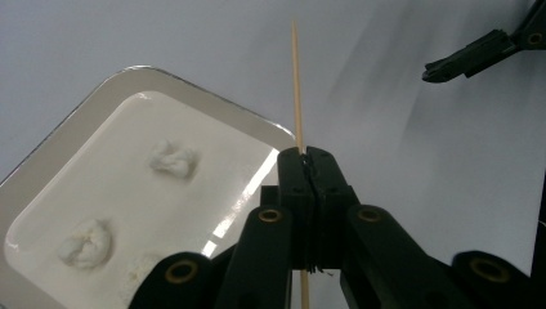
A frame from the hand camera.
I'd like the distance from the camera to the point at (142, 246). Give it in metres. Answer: 0.159 metres
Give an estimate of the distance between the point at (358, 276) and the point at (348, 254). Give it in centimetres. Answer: 0.6 centimetres
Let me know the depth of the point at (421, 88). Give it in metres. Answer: 0.203 metres
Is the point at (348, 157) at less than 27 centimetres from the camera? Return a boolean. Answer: true
